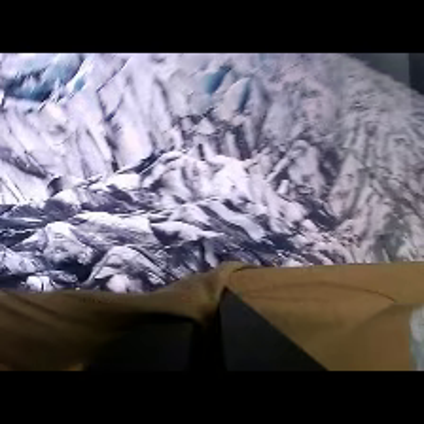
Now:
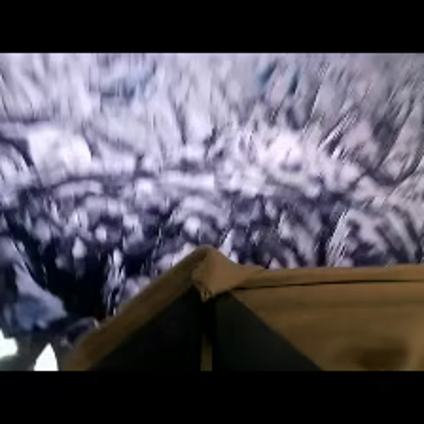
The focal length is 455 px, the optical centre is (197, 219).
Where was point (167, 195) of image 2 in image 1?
[89, 242]
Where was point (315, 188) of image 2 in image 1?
[259, 230]
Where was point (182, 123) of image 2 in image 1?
[113, 139]
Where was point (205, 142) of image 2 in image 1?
[140, 168]
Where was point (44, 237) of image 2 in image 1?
out of view
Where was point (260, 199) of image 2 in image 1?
[201, 245]
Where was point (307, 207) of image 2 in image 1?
[250, 254]
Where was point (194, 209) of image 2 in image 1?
[122, 260]
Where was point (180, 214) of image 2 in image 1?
[105, 268]
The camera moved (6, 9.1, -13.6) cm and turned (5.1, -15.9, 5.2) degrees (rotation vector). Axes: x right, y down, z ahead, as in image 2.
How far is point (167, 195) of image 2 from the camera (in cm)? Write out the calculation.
In image 1: (89, 242)
Lens distortion: small
Corrected for the turn = (89, 242) rotated by (-5.1, 15.9, -5.2) degrees = (221, 286)
Parallax in y = 286 − 195 = 91 px
Pixels from centre = 286 − 219 = 67 px
Depth = (focal length × move down − pixels from centre × move ahead) ÷ parallax = (455 × 9.1 − 67 × (-13.6)) ÷ 91 = (4140.5 − (-911.2)) ÷ 91 = 5051.7 ÷ 91 = 55.5 cm
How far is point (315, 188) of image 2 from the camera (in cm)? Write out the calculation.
In image 1: (259, 230)
Lens distortion: small
Corrected for the turn = (259, 230) rotated by (-5.1, 15.9, -5.2) degrees = (400, 261)
Parallax in x = 400 − 315 = 85 px
Pixels from centre = 400 − 197 = 203 px
Depth = (focal length × move right − pixels from centre × move ahead) ÷ parallax = (455 × 6 − 203 × (-13.6)) ÷ 85 = (2730 − (-2760.8)) ÷ 85 = 5490.8 ÷ 85 = 64.6 cm
